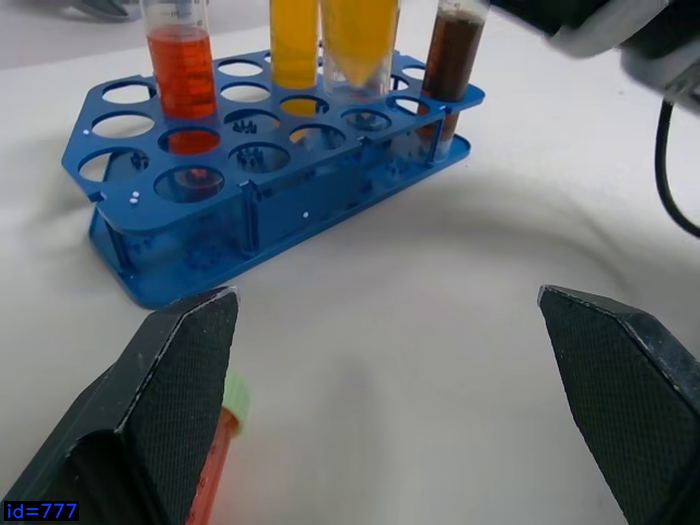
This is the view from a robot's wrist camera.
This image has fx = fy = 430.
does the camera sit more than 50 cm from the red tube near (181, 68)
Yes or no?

No.

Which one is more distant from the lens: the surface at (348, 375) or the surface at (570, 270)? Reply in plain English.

In this photo, of the surface at (348, 375) and the surface at (570, 270), the more distant one is the surface at (570, 270).

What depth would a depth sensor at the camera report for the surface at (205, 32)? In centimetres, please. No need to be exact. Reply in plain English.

Along the camera's viewing axis, the surface at (205, 32) is 21 cm out.

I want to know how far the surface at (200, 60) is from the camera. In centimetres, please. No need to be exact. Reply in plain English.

From the lens, the surface at (200, 60) is about 21 cm away.

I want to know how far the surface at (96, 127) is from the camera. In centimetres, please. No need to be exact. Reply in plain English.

The surface at (96, 127) appears at a camera distance of 23 cm.

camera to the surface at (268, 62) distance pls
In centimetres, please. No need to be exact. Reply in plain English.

The estimated depth of the surface at (268, 62) from the camera is 29 cm.

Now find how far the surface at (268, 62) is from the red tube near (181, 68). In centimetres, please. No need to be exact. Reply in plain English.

The distance from the red tube near (181, 68) to the surface at (268, 62) is 9 cm.

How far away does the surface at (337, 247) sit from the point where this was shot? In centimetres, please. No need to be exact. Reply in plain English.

From the viewpoint of this photo, the surface at (337, 247) is 23 cm away.

